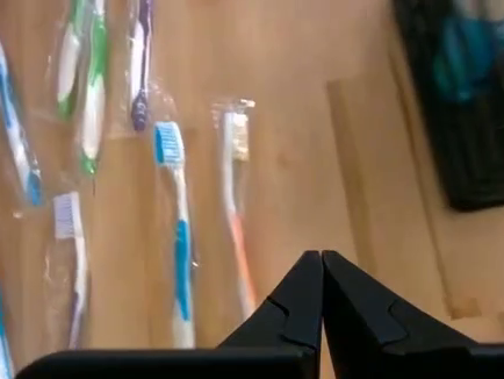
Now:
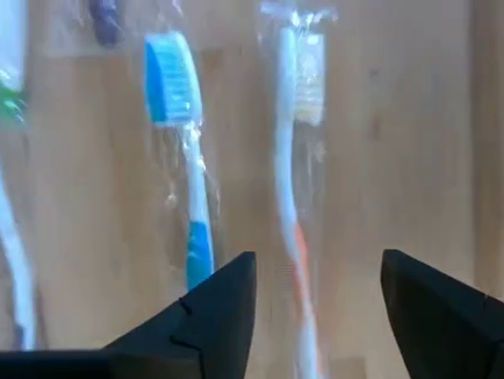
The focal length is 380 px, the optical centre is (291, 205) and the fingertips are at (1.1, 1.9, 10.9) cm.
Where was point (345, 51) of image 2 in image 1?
[261, 122]
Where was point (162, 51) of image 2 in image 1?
[162, 128]
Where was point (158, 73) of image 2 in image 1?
[160, 139]
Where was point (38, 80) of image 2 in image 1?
[104, 151]
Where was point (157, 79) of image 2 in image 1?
[159, 143]
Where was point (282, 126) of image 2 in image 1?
[226, 163]
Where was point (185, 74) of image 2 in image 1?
[175, 141]
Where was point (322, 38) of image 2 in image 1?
[246, 116]
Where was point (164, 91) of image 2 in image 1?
[163, 147]
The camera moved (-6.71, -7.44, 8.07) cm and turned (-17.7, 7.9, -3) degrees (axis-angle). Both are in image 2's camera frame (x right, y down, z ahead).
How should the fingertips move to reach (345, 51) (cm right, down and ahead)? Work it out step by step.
Same point in image 1: (261, 122)
Lens distortion: small
Corrected for the turn = (261, 122) rotated by (17.7, -7.9, 3) degrees = (208, -22)
Shift in x = 208 - 345 = -137 px
Pixels from centre = 208 - 291 = -83 px
Depth = (focal length × move right - pixels from centre × move ahead) / shift = (380 × (-6.71) - (-83) × 8.07) / (-137) = (-2549.8 - (-669.81)) / (-137) = -1879.99 / (-137) = 13.7 cm
Right of the camera = (x - centre x) × depth / focal length = (345 - 291) × 13.7 / 380 = 1.9 cm
Down from the camera = (y - centre y) × depth / focal length = (51 - 205) × 13.7 / 380 = -5.6 cm
Offset = (right, down, depth) - fingertips = (1.9, -5.6, 13.7) - (1.1, 1.9, 10.9) = (0.8, -7.5, 2.8) cm
Would the fingertips close on that exact spot? no
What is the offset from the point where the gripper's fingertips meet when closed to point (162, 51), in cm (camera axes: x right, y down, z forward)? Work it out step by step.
Same point in image 1: (162, 128)
Lens distortion: small
Corrected for the turn = (162, 128) rotated by (17.7, -7.9, 3) degrees = (87, -27)
Shift in y = -27 - 51 = -78 px
Pixels from centre = -27 - 205 = -232 px
Depth = (focal length × move down - pixels from centre × move ahead) / shift = (380 × (-7.44) - (-232) × 8.07) / (-78) = (-2827.2 - (-1872.24)) / (-78) = -954.96 / (-78) = 12.2 cm
Right of the camera = (x - centre x) × depth / focal length = (162 - 291) × 12.2 / 380 = -4.1 cm
Down from the camera = (y - centre y) × depth / focal length = (51 - 205) × 12.2 / 380 = -4.9 cm
Offset = (right, down, depth) - fingertips = (-4.1, -4.9, 12.2) - (1.1, 1.9, 10.9) = (-5.2, -6.8, 1.3) cm
Would the fingertips close on that exact spot? no
